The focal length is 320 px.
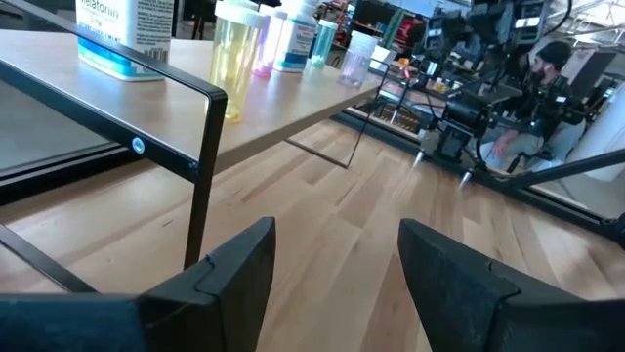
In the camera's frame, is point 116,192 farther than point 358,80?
No

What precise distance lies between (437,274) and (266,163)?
1.327 feet

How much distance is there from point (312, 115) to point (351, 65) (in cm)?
18.0

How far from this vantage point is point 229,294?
6.1cm

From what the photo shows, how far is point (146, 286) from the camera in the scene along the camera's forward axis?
0.24m

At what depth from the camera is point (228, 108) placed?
18.0 cm

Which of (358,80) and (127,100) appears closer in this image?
(127,100)

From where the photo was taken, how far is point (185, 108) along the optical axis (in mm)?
185

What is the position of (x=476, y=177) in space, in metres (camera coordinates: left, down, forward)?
(-0.344, -0.003, 0.672)

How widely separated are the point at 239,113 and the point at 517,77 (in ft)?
1.92

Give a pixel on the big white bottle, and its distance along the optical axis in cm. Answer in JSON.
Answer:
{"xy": [128, 39], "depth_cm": 18.0}

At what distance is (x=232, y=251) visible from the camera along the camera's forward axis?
0.253 feet

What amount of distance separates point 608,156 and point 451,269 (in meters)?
0.72

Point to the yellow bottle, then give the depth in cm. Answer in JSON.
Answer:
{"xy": [237, 49], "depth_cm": 16.3}

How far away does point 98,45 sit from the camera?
172 millimetres

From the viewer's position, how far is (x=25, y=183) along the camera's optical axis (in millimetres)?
282

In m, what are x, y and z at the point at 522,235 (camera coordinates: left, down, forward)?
(-0.347, 0.094, 0.523)

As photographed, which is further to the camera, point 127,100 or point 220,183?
point 220,183

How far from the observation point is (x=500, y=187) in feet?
2.18
